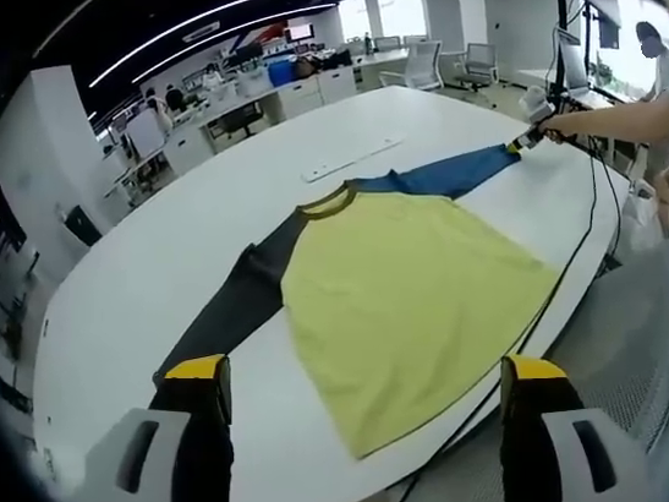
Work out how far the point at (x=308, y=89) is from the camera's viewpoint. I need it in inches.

83.2

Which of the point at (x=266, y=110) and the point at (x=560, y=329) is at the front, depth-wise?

point at (x=560, y=329)

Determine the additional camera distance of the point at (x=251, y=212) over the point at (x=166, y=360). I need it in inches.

9.0

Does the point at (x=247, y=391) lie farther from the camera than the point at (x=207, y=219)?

no

